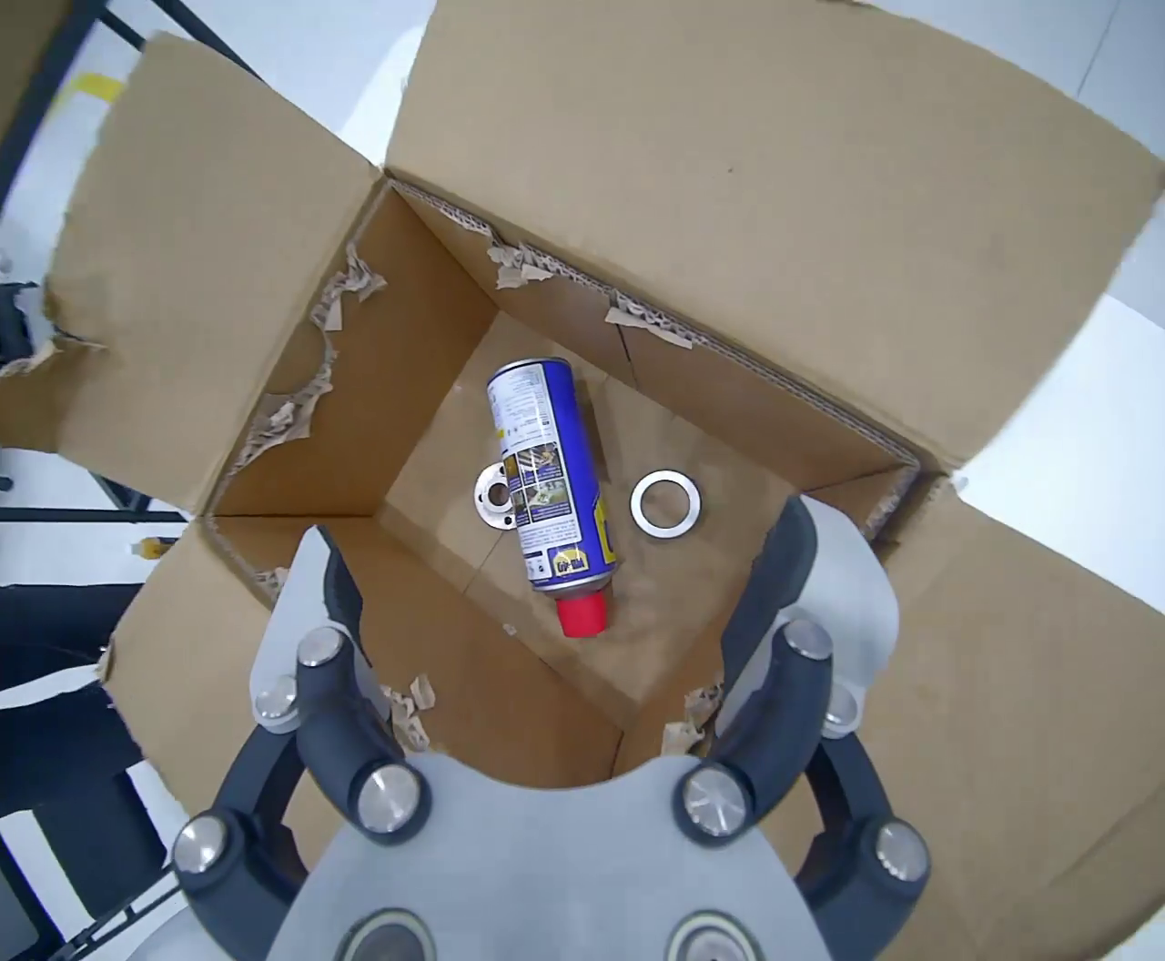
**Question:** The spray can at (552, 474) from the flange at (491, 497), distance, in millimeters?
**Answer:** Approx. 97 mm.

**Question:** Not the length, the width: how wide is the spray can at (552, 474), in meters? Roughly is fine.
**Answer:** Approx. 0.06 m.

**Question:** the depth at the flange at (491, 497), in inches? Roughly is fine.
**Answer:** Approx. 15 in.

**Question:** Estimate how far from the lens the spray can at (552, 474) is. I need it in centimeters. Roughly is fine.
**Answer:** Approx. 29 cm.

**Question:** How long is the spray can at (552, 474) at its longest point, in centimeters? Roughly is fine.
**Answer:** Approx. 20 cm.

